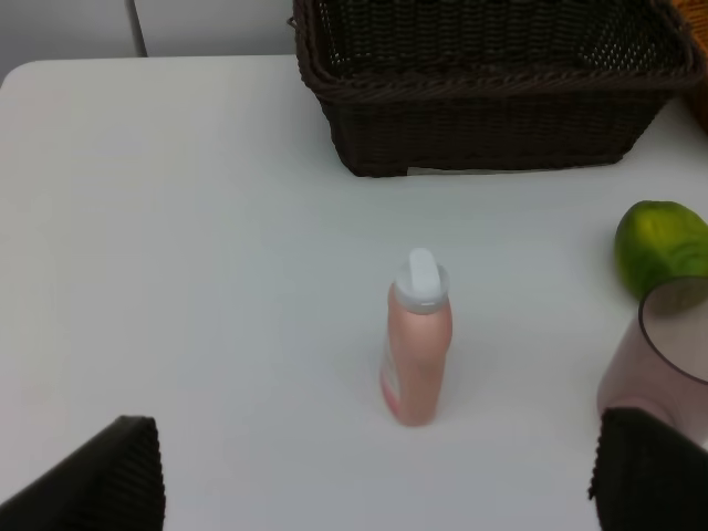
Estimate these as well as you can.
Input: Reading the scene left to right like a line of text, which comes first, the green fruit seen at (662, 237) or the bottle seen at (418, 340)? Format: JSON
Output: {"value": "the bottle"}
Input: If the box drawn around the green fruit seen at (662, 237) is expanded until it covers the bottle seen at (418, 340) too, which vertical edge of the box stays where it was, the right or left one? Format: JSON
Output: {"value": "right"}
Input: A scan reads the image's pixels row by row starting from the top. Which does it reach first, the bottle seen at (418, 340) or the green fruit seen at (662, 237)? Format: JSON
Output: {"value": "the green fruit"}
